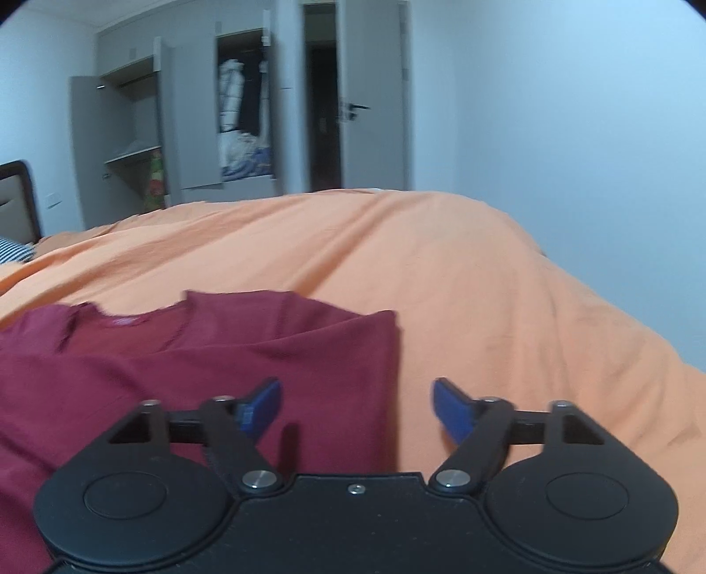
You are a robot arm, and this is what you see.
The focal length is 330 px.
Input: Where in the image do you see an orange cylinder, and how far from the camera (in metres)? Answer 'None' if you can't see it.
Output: None
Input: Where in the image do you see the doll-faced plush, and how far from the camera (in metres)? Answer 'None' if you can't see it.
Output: None
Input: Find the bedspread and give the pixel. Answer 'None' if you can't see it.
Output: <486, 287>
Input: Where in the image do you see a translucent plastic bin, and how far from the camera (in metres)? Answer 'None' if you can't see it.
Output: None
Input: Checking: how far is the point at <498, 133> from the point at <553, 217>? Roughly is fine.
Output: Roughly 0.7 m.
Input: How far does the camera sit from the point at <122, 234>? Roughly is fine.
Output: Roughly 0.5 m.
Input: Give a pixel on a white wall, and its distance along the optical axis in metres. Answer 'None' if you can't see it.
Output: <574, 155>, 1.1 m
